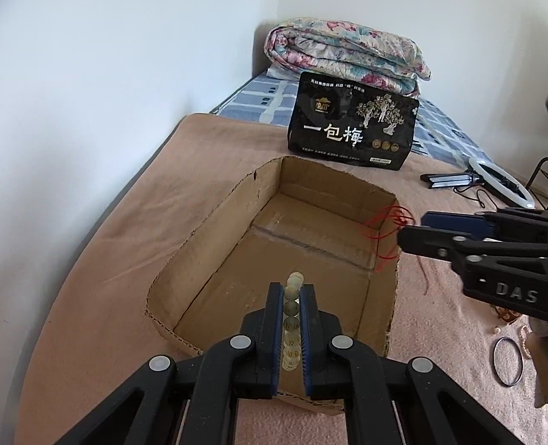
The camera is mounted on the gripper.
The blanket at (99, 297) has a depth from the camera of 21.7 cm.
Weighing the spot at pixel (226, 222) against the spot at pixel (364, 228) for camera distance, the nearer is the spot at pixel (226, 222).
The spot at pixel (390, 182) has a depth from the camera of 43.9 cm.
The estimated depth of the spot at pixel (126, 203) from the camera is 31.9 cm.
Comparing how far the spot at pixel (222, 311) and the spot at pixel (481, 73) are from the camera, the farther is the spot at pixel (481, 73).
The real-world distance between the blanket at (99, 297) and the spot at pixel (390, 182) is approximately 47.7 cm.
